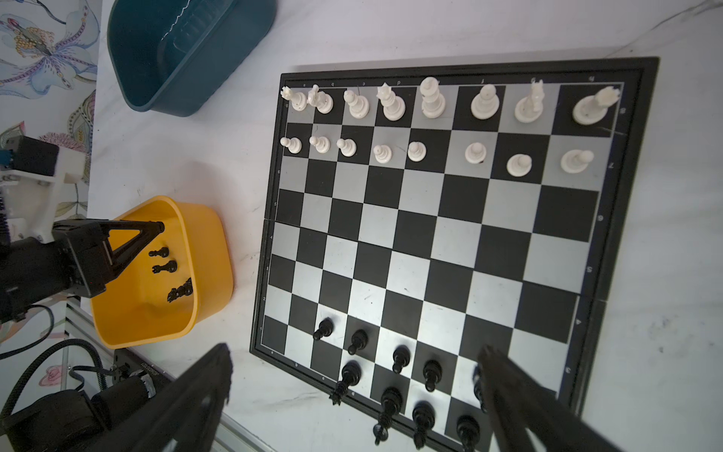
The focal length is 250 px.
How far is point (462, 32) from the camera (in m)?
0.23
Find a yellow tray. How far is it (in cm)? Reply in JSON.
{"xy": [136, 317], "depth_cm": 41.4}
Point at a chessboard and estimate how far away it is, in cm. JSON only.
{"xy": [450, 251], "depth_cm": 22.1}
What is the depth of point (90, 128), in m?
0.54
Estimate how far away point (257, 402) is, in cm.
33.9
